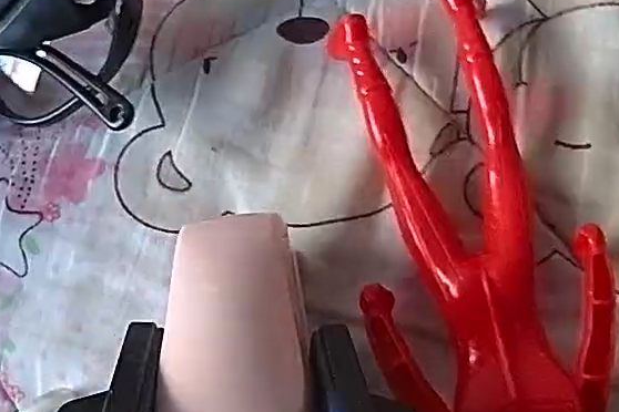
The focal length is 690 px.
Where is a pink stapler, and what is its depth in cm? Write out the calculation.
Position in the image: (235, 343)
Endpoints: (158, 374), (308, 359)
Size in pixels = √((308 - 158)² + (374 - 359)²) = 151 px
True size ≈ 2.4 cm
Distance from the camera = focal length · true size / size in pixels = 690 · 2.4 / 151 = 11.0 cm
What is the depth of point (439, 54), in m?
0.15
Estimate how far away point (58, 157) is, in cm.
17.6
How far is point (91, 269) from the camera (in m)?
0.16
